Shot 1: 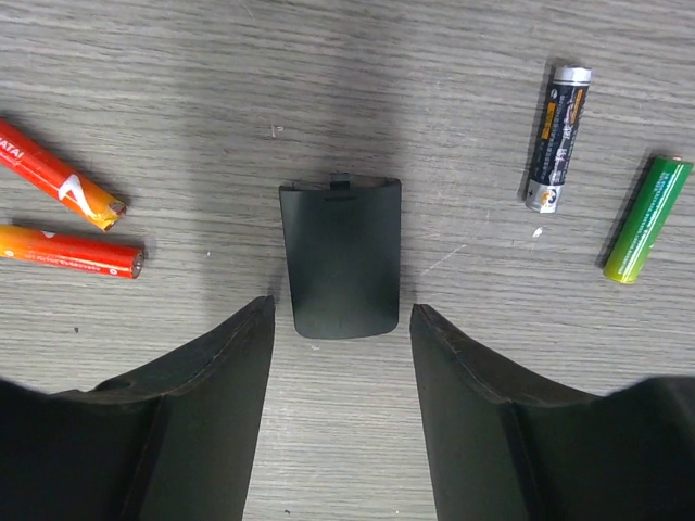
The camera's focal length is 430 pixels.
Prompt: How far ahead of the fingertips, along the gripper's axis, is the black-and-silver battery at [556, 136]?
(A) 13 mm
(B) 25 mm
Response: (B) 25 mm

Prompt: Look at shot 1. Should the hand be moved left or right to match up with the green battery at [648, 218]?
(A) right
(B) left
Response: (A) right

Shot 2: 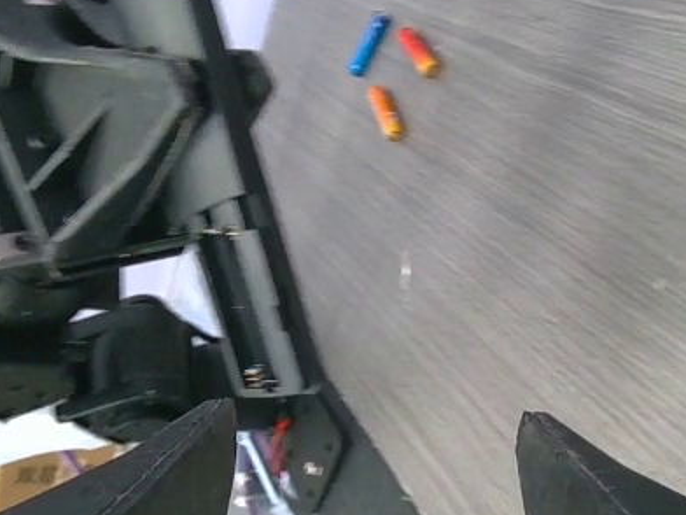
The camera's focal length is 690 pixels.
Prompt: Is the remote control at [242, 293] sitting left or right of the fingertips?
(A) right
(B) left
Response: (B) left

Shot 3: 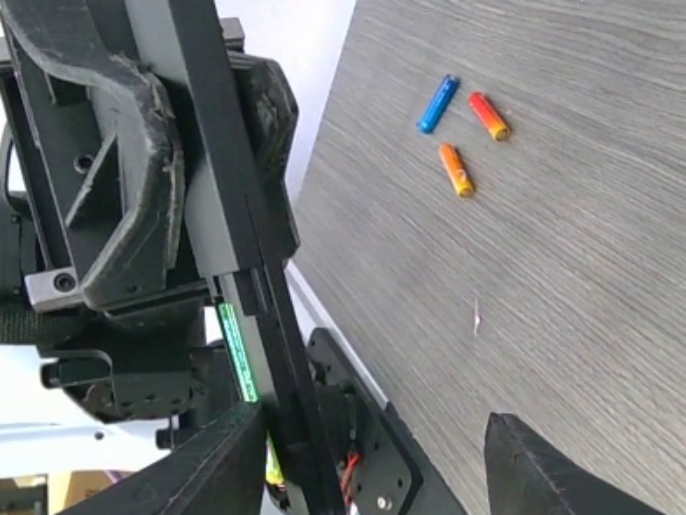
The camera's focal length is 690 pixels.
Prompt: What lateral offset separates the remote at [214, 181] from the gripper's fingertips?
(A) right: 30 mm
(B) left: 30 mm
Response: (B) left: 30 mm

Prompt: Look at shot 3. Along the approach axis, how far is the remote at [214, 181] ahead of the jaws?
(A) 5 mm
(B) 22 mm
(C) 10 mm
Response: (B) 22 mm

